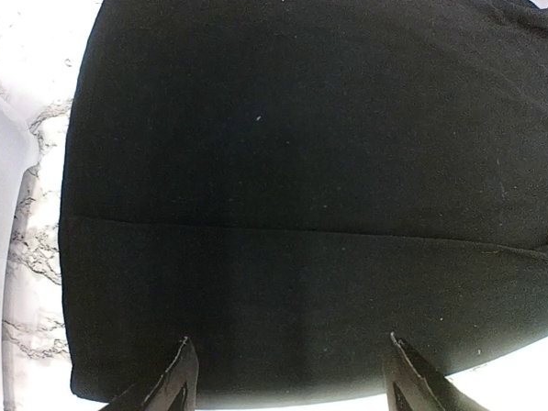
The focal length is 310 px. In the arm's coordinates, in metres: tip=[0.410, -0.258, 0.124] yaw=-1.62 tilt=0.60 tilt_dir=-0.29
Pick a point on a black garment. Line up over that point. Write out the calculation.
Black garment: pixel (321, 162)
Spot straight below the gripper: (264, 299)
Gap right in the image ≈ 0.042 m
Gap up in the image ≈ 0.096 m
Image right, in the arm's axes = (cos(yaw), sin(yaw)) = (cos(-1.62), sin(-1.62)) = (-0.049, -0.999)
Image up, in the arm's axes = (-sin(yaw), cos(yaw)) = (0.999, -0.049)
Move = gap right * image right + gap up * image up = 0.042 * (-0.049, -0.999) + 0.096 * (0.999, -0.049) = (0.094, -0.047) m
New position = tip + move = (0.410, -0.258) + (0.094, -0.047) = (0.504, -0.305) m
Distance to move = sqrt(0.094^2 + (-0.047)^2) = 0.105 m
Lined up already (within 0.02 m)? 0.105 >= 0.02, so no
